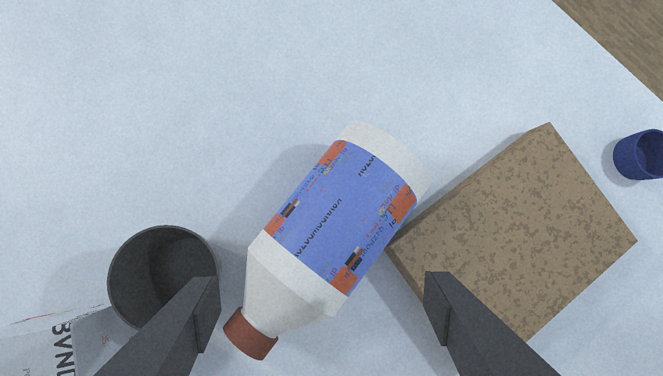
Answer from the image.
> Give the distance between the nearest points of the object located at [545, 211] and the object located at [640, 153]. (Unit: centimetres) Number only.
4.2
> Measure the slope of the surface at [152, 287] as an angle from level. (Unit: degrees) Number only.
80
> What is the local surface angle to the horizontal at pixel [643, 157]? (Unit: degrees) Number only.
0
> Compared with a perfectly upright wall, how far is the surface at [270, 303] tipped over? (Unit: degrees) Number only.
54
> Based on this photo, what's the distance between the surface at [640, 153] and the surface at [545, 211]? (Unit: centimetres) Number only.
11.6
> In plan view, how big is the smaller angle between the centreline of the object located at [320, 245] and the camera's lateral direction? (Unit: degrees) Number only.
52
